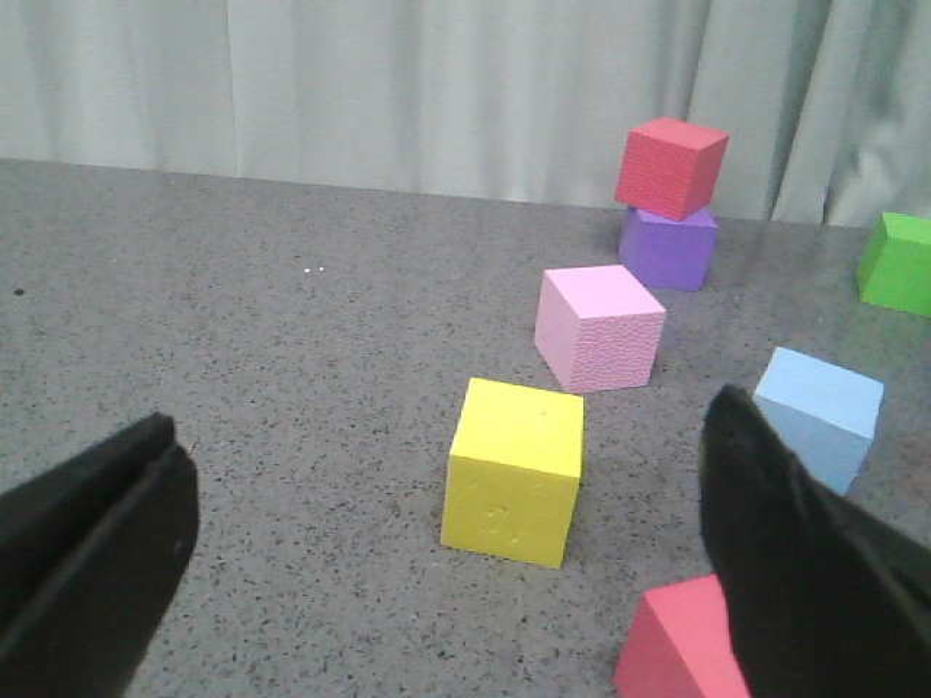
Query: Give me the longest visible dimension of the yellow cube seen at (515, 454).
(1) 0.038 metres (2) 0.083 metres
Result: 2
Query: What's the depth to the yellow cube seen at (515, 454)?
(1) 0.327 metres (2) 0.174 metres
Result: 1
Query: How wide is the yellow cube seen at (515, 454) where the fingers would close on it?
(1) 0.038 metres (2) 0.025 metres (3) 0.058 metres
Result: 3
